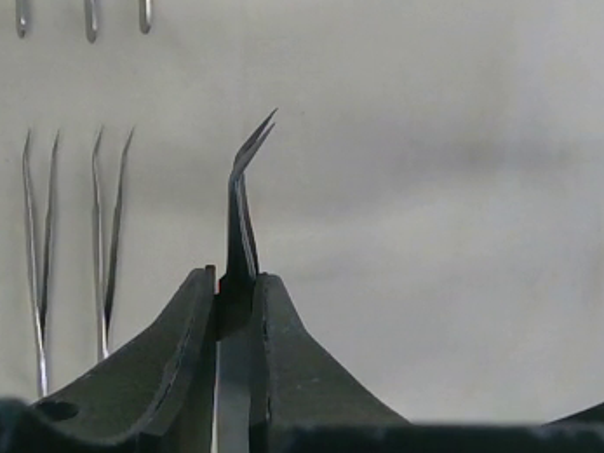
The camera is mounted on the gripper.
the surface at (573, 446) z distance from camera: 3 cm
the surface at (164, 121) depth estimate: 30 cm
est. distance the surface at (563, 263) to the surface at (89, 323): 33 cm
